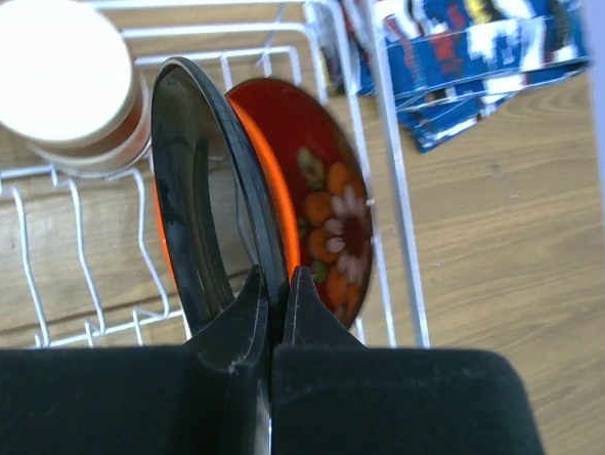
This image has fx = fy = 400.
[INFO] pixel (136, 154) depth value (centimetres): 23.0
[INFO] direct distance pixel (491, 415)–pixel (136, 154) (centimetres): 23.4
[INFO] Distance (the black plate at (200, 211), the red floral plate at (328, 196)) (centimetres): 6.3
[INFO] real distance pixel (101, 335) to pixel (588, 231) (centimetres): 45.4
